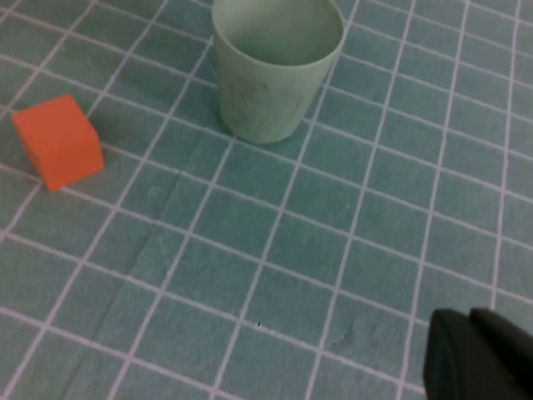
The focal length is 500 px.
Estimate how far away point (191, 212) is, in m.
0.33
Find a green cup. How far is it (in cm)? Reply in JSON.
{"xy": [276, 46], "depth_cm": 35.7}
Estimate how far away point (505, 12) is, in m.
0.50
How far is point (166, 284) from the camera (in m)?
0.30
